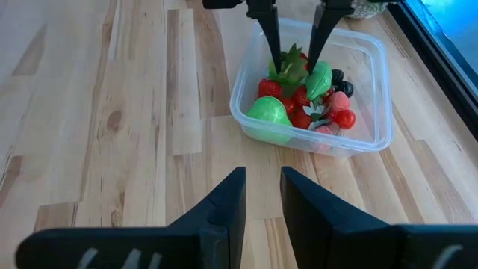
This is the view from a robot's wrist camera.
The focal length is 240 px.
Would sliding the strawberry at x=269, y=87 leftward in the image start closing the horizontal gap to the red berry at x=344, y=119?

no

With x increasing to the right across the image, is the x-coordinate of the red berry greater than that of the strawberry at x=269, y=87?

yes

